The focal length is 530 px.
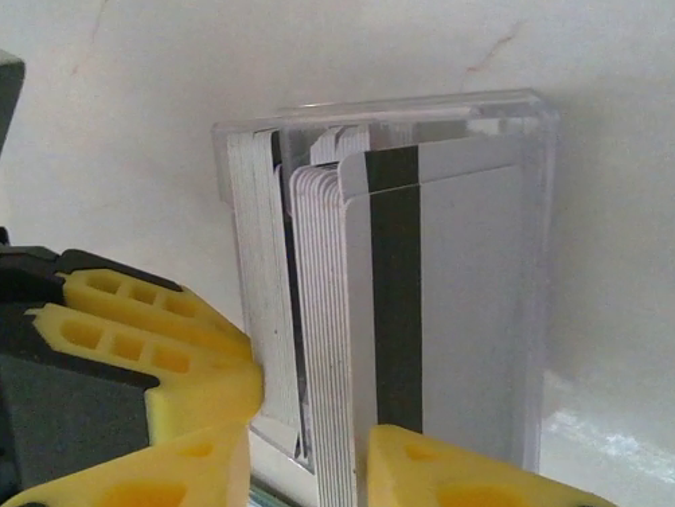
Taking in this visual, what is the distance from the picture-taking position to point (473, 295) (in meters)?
0.114

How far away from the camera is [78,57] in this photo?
0.264m

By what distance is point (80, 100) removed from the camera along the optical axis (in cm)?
27.3

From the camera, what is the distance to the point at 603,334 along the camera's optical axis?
14.8 cm

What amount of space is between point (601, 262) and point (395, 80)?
0.079m

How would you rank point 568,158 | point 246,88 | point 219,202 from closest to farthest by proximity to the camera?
1. point 568,158
2. point 246,88
3. point 219,202

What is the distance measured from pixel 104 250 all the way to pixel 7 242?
120 mm

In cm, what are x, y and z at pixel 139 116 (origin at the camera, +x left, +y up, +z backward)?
(9.4, 6.5, -24.6)

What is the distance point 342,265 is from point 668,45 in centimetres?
9.4

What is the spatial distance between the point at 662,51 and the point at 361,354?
0.099 meters

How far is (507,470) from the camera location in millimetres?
74

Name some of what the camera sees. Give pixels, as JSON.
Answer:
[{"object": "clear plastic case", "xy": [539, 273]}]

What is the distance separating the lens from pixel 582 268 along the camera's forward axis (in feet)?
0.482

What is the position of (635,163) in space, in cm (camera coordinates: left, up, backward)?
(-7.3, 2.2, -13.4)

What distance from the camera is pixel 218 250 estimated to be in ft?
0.772

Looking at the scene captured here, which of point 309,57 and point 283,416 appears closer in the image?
point 283,416

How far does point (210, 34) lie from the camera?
0.674ft

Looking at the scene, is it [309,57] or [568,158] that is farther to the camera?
[309,57]
